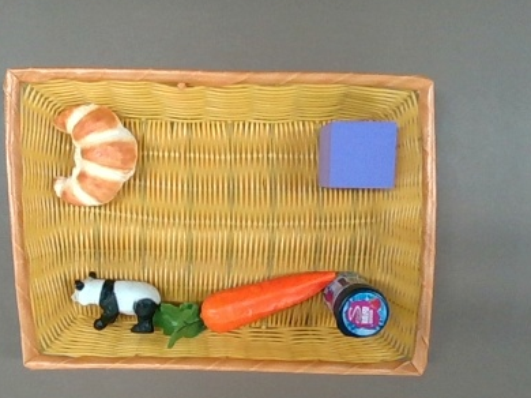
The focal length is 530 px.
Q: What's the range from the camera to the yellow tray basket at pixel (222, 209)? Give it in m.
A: 0.551 m
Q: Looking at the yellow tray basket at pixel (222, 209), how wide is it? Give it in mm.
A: 276 mm
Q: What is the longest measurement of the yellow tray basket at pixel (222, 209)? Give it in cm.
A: 39.5 cm
